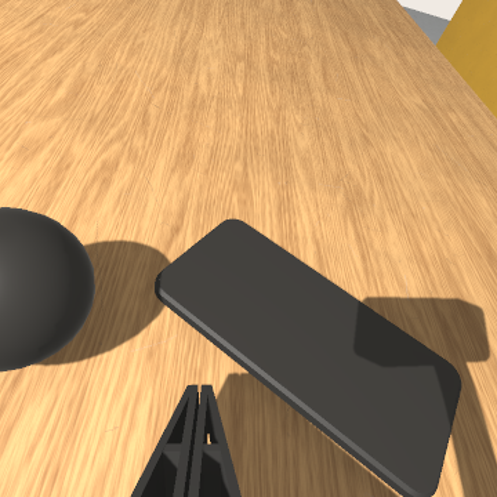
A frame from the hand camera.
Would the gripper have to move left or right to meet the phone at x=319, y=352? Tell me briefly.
Right.
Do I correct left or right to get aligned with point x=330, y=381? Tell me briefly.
Looks like right.
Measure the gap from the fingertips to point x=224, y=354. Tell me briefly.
About 0.036m.
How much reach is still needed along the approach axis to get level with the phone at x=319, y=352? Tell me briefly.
That'd be 0.036m.
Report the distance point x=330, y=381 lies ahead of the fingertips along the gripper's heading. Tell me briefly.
0.025m in the pointing direction.
